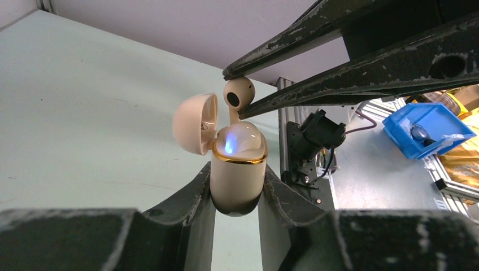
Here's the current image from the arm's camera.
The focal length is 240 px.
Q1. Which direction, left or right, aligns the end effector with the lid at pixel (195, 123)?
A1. left

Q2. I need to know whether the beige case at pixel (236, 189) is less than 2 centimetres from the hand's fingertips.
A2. no

